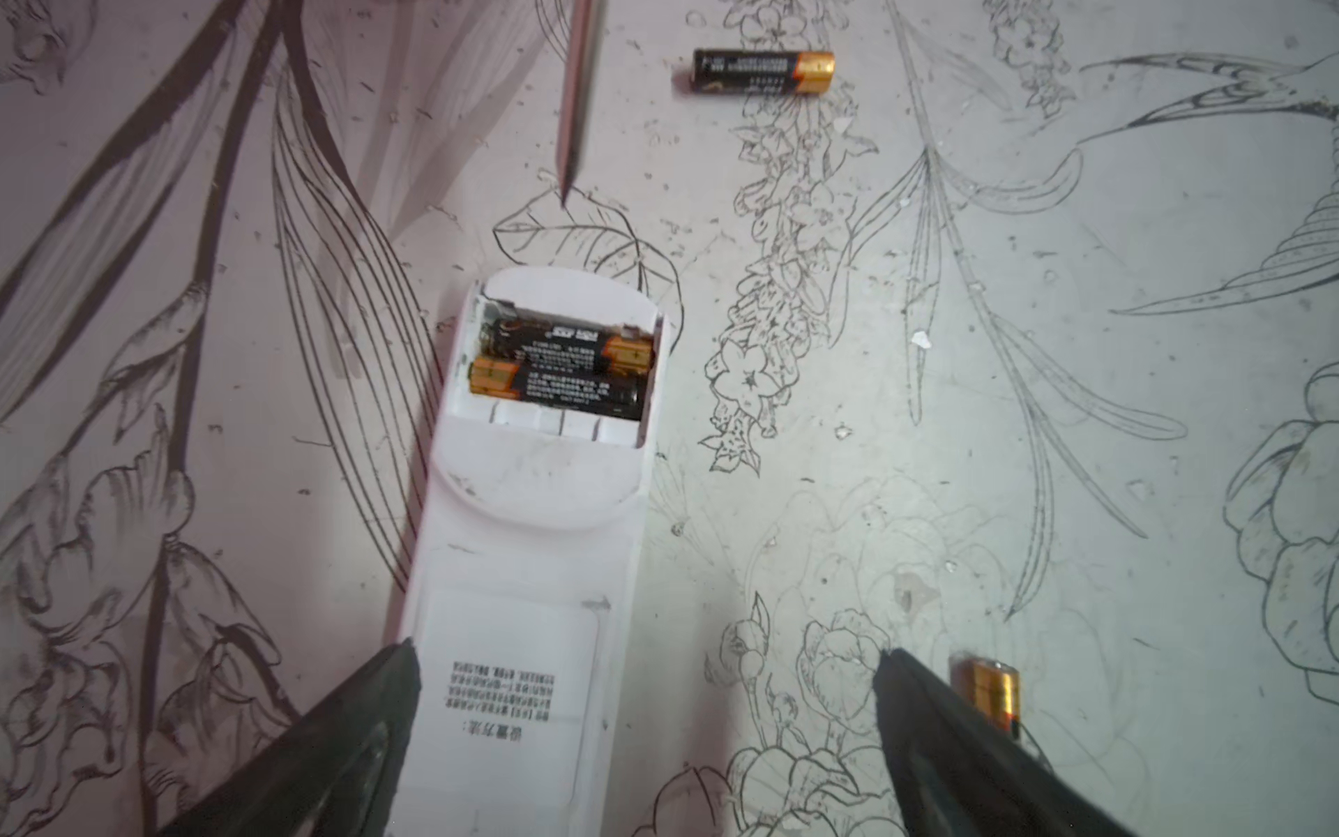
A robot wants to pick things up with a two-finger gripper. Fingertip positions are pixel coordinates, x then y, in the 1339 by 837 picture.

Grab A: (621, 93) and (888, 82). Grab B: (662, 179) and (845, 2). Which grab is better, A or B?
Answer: A

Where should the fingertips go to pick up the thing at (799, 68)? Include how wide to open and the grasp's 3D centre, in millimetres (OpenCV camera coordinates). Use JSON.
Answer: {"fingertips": [[755, 38], [758, 127]], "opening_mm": 30, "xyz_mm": [37, -97, 150]}

